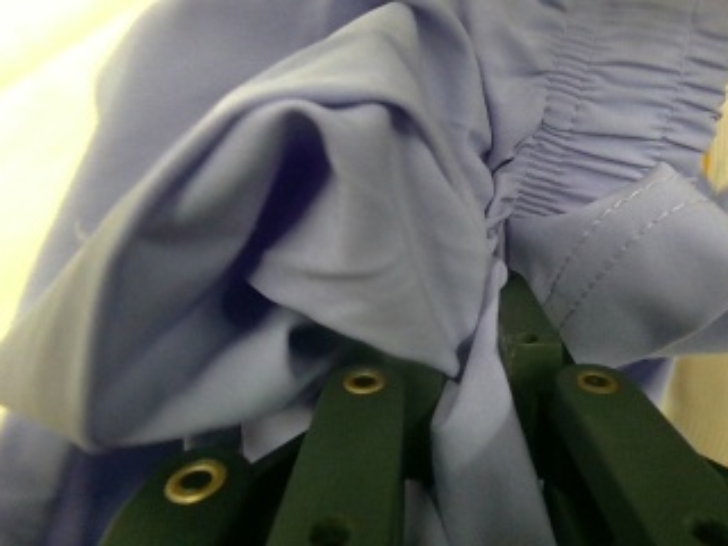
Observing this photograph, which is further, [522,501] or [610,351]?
[610,351]

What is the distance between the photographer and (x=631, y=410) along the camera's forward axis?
0.058m

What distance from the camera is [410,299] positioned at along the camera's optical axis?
83 mm

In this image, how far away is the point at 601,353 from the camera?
9.8cm

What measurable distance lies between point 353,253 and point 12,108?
0.198 metres

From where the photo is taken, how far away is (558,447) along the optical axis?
6.5 centimetres

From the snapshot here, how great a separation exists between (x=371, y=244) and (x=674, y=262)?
0.061 metres

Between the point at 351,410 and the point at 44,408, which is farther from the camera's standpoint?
the point at 44,408

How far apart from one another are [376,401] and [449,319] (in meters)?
0.028

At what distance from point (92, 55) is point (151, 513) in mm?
228

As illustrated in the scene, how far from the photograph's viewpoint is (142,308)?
3.34 inches

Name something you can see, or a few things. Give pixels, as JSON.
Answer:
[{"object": "lavender garment", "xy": [321, 205]}]

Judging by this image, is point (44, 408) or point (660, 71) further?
point (660, 71)

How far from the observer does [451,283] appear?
9.0 centimetres

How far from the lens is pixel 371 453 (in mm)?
56

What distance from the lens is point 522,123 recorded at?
0.135 metres

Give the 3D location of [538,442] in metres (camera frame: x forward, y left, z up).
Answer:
(0.071, -0.026, -0.025)

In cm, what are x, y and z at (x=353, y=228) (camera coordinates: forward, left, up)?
(8.2, 0.1, 0.7)
